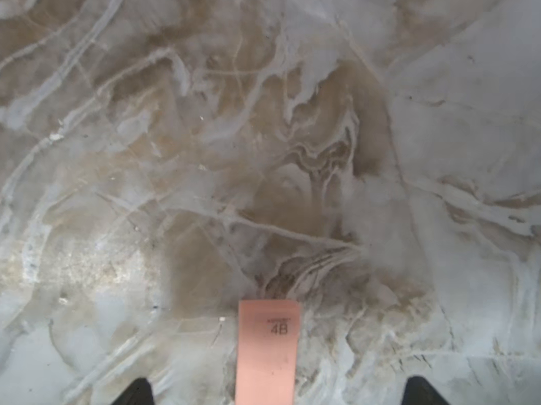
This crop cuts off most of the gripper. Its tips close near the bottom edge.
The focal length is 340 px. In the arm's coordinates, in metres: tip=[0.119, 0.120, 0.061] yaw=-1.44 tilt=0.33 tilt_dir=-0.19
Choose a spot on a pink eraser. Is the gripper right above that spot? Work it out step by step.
Pink eraser: pixel (267, 354)
Where the gripper would land: (270, 318)
Gap right in the image ≈ -0.001 m
Gap up in the image ≈ -0.015 m
Image right, in the arm's axes = (cos(yaw), sin(yaw)) = (cos(-1.44), sin(-1.44)) = (0.130, -0.991)
Image up, in the arm's axes = (-sin(yaw), cos(yaw)) = (0.991, 0.130)
Move = gap right · image right + gap up · image up = -0.001 · (0.130, -0.991) + (-0.015) · (0.991, 0.130) = (-0.015, -0.001) m
Target = tip + move = (0.119, 0.120) + (-0.015, -0.001) = (0.104, 0.119) m
Distance to move = √((-0.015)² + (-0.001)²) = 0.015 m
Lined up (within 0.02 m)? 0.015 < 0.02, so yes
